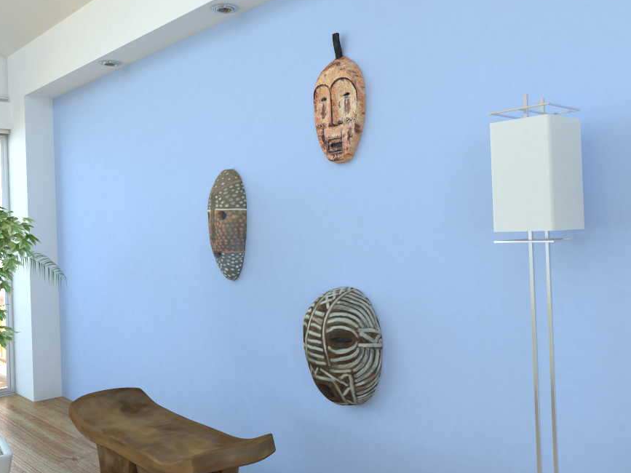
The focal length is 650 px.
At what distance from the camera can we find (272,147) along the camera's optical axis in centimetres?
288

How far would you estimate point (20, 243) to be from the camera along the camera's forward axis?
3.00 metres

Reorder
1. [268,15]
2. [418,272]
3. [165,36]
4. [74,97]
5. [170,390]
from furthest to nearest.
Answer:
1. [74,97]
2. [170,390]
3. [165,36]
4. [268,15]
5. [418,272]

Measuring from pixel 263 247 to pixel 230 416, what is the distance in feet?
2.92

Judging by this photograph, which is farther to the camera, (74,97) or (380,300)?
(74,97)

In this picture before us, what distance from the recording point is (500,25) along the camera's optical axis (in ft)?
6.59

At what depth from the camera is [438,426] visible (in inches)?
88.7

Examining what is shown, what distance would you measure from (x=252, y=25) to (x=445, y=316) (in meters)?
1.63

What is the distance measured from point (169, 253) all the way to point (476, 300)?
78.7 inches

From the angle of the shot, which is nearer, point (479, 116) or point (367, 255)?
point (479, 116)

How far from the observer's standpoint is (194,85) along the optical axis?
3.34m

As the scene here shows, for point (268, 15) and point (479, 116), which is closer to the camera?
point (479, 116)

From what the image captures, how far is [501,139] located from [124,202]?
281 cm

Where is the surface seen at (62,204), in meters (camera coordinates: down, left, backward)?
(-0.24, 1.83, -4.71)

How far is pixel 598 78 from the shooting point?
70.3 inches

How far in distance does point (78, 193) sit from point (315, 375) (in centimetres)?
273

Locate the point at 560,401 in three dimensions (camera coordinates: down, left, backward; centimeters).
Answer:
(49, -73, -191)

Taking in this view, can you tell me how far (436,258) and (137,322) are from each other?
228 centimetres

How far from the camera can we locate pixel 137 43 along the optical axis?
136 inches

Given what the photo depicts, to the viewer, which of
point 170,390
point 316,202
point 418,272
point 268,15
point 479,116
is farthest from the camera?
point 170,390

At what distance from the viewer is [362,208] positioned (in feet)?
8.15

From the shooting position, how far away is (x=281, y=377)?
289 centimetres

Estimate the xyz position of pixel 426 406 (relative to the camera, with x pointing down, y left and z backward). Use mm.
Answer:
(600, -391, -2288)
